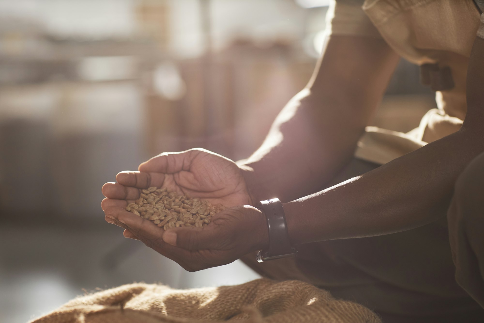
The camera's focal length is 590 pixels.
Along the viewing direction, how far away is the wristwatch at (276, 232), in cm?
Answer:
63.1 cm.
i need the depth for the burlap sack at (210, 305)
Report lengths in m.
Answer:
0.693 m.
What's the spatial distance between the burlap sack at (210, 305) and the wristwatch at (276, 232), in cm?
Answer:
13.4 cm.
